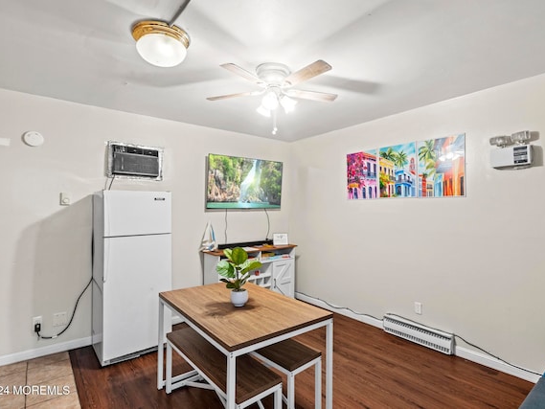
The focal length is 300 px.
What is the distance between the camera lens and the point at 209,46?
196 cm

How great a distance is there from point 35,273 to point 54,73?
181cm

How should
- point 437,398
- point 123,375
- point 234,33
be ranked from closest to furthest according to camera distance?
point 234,33 < point 437,398 < point 123,375

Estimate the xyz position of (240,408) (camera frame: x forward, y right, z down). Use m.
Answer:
(1.57, -0.16, 1.07)

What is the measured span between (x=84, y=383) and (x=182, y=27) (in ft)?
8.99

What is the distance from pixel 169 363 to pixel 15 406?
1.05 m

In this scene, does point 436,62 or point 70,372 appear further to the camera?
point 70,372

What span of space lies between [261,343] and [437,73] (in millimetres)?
2314

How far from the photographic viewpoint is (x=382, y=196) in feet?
11.3

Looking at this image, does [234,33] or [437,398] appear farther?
[437,398]

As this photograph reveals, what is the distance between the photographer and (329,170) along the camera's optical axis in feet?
13.5

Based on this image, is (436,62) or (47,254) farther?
(47,254)

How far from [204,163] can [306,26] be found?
96.7 inches

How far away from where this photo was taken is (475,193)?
2.68 meters

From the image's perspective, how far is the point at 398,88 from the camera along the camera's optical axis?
2.59 meters

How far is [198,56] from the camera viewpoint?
2.09 m

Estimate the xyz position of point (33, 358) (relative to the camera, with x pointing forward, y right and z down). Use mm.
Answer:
(2822, -2203, 1421)

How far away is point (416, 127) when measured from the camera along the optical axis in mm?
3140

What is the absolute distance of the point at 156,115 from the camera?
135 inches

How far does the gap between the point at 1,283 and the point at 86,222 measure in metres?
0.82

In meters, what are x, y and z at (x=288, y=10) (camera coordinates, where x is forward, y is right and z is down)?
(1.60, 0.09, -1.04)

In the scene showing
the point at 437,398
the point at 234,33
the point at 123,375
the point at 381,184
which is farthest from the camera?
the point at 381,184

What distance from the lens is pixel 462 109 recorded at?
2.76 meters
